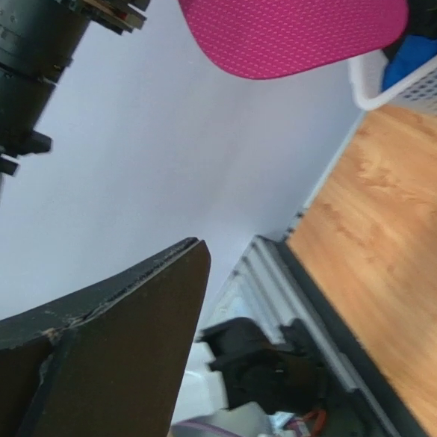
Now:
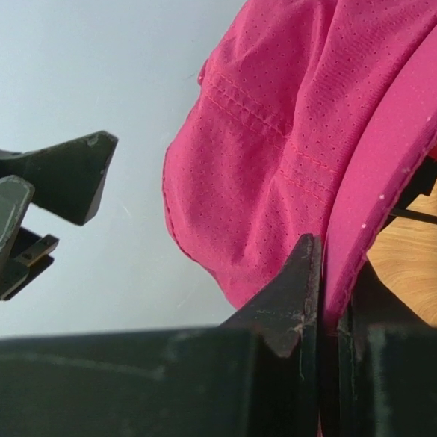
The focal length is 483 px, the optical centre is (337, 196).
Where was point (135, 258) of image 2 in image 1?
[192, 114]
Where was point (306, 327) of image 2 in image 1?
on the gripper
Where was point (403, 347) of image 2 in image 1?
on the gripper
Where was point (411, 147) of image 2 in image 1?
moved
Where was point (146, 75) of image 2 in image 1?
out of view
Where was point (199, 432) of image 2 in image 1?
on the gripper
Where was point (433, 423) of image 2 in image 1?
on the gripper
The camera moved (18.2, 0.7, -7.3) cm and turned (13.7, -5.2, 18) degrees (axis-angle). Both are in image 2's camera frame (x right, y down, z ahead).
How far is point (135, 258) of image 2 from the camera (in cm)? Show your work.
Same point in image 1: (192, 114)
Lens distortion: small
Corrected for the turn = (192, 114) rotated by (-13.7, 5.2, -18) degrees = (238, 270)
Parallax in x = 238 − 135 = 103 px
Pixels from centre = 238 − 337 = -99 px
Depth = (focal length × move right − pixels from centre × move ahead) / parallax = (483 × 18.2 − (-99) × (-7.3)) / 103 = (8790.6 − 722.7) / 103 = 8067.9 / 103 = 78.3 cm
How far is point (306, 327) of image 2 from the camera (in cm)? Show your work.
Same point in image 1: it moves with the camera, so can't triangulate
Estimated depth ≈ 8.0 cm
